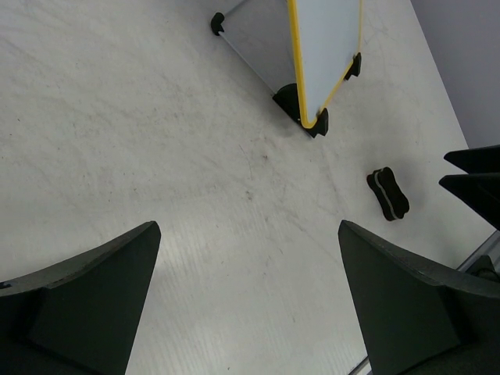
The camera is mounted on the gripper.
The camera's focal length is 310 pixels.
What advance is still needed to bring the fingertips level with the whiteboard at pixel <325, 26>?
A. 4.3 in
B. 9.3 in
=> B
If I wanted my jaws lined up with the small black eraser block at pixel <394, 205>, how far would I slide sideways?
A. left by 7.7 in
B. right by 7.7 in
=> B
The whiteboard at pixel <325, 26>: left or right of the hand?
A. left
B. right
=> B
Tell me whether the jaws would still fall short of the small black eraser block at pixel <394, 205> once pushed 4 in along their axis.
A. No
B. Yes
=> B
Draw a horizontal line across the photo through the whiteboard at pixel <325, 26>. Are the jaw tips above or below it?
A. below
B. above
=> A
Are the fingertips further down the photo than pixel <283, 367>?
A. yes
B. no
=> B
